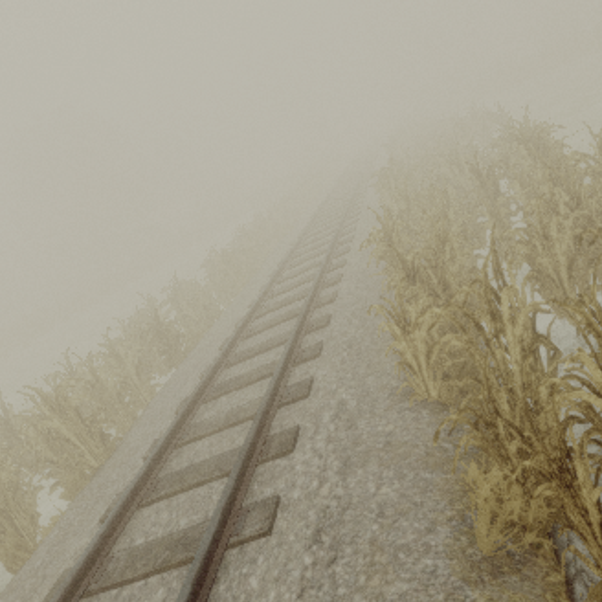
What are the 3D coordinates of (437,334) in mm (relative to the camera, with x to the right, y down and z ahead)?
(1589, 395, 6794)

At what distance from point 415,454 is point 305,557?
1.40 m

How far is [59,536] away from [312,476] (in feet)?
12.6

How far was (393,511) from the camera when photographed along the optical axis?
4.74 m

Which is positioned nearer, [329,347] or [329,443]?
[329,443]

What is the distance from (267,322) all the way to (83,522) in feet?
16.6

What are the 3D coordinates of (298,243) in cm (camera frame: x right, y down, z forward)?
(-8, -180, 1832)

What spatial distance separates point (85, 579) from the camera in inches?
222

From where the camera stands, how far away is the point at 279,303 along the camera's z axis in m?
12.4

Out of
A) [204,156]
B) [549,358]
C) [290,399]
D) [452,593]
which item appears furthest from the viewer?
[204,156]

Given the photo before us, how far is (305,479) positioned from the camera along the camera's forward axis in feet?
18.2

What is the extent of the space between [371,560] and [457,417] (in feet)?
4.09

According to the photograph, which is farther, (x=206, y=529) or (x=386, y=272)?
(x=386, y=272)

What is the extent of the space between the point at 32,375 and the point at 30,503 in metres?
22.5

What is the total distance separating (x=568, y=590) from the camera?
3980mm

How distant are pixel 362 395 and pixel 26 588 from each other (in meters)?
4.29

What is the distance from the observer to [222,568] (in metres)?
4.89

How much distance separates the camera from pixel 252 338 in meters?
11.1

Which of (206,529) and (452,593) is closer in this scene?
(452,593)

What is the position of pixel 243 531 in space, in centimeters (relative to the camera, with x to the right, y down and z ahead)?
(-50, 200, 514)

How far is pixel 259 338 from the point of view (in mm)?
10841

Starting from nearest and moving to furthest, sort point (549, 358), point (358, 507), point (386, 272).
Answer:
point (358, 507) → point (549, 358) → point (386, 272)
